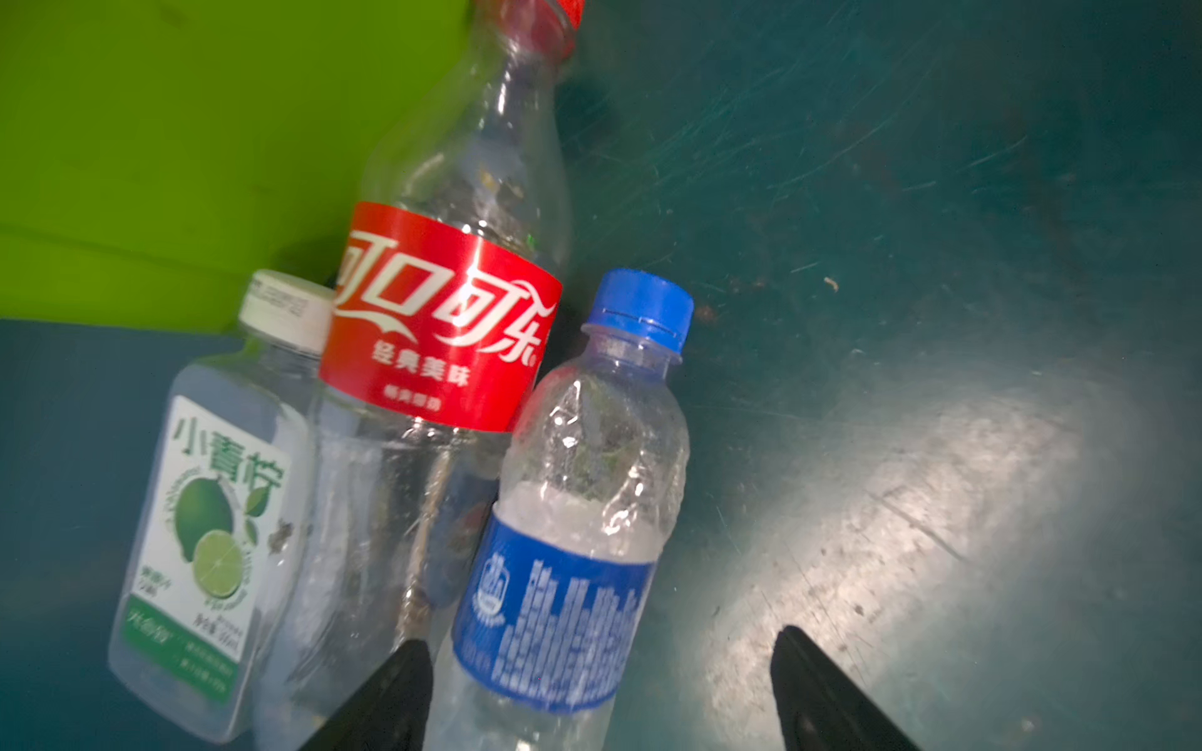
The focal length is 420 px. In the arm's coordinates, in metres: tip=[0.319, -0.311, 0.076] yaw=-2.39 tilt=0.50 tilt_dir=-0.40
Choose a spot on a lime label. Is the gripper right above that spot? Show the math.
Lime label: pixel (223, 473)
Spot straight below the gripper: (602, 617)
Error right in the picture ≈ -0.129 m
Error up in the picture ≈ 0.030 m
Picture right, in the arm's axes = (cos(yaw), sin(yaw)) = (cos(-2.39), sin(-2.39)) = (-0.731, -0.683)
Picture up, in the arm's axes = (-sin(yaw), cos(yaw)) = (0.683, -0.731)
Move = error right * picture right + error up * picture up = -0.129 * (-0.731, -0.683) + 0.030 * (0.683, -0.731) = (0.115, 0.066) m
New position = tip + move = (0.319, -0.311) + (0.115, 0.066) = (0.434, -0.245) m
Distance to move = sqrt(0.115^2 + 0.066^2) = 0.133 m
Lined up (within 0.02 m)? 0.133 >= 0.02, so no
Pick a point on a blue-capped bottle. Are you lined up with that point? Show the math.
Blue-capped bottle: pixel (532, 658)
Spot straight below the gripper: (602, 617)
Error right in the picture ≈ -0.018 m
Error up in the picture ≈ -0.009 m
Picture right, in the arm's axes = (cos(yaw), sin(yaw)) = (cos(-2.39), sin(-2.39)) = (-0.731, -0.683)
Picture up, in the arm's axes = (-sin(yaw), cos(yaw)) = (0.683, -0.731)
Move = error right * picture right + error up * picture up = -0.018 * (-0.731, -0.683) + (-0.009) * (0.683, -0.731) = (0.007, 0.019) m
New position = tip + move = (0.319, -0.311) + (0.007, 0.019) = (0.326, -0.292) m
Distance to move = sqrt(0.007^2 + 0.019^2) = 0.02025 m
Lined up (within 0.02 m)? 0.02025 >= 0.02, so no
